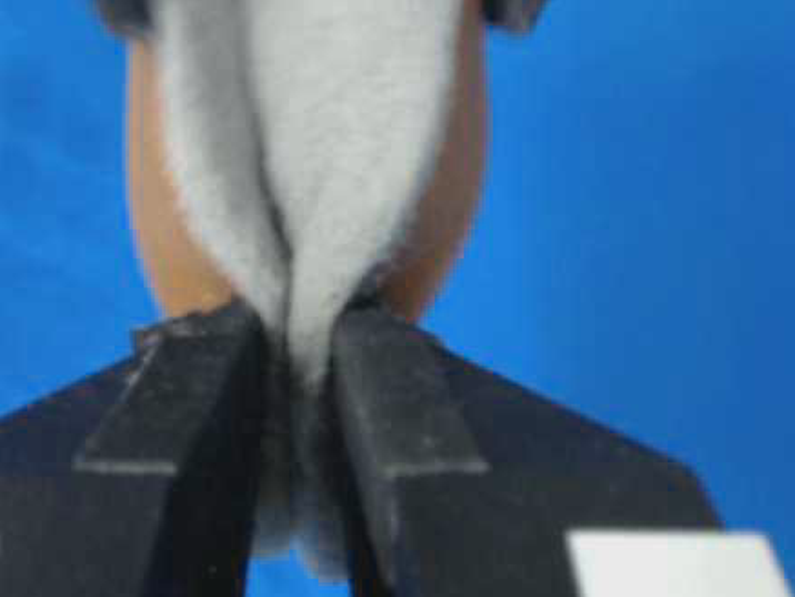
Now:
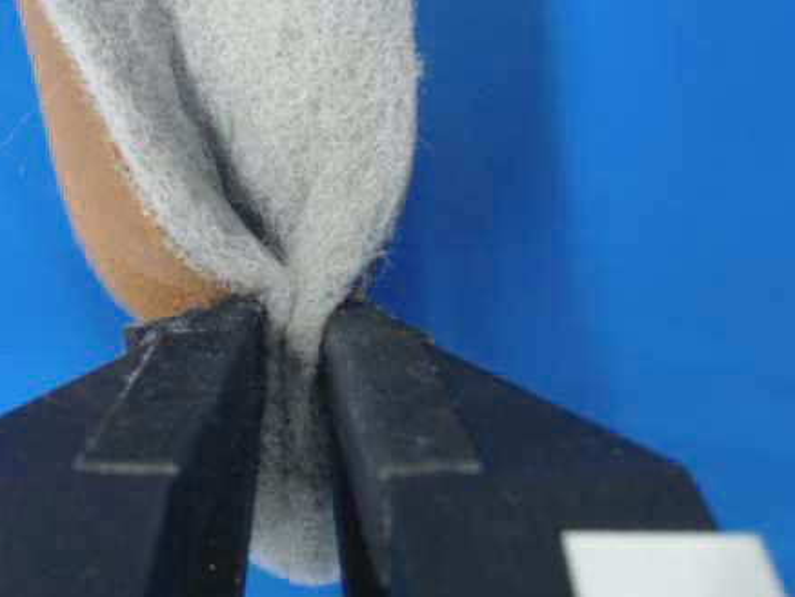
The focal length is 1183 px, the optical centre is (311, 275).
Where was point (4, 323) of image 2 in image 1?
out of view
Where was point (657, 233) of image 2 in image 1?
out of view
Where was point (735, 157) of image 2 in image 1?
out of view
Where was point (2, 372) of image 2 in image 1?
out of view
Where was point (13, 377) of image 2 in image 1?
out of view
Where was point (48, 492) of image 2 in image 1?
on the gripper
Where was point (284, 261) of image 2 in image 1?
moved
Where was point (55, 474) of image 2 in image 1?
on the gripper
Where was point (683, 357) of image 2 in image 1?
out of view
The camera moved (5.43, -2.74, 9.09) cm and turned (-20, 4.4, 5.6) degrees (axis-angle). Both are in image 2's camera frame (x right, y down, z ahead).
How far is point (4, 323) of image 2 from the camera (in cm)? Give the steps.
Same point in image 1: out of view, so can't triangulate
Depth ≈ 17.6 cm
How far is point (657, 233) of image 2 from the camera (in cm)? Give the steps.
Same point in image 1: out of view, so can't triangulate
Depth ≈ 18.2 cm
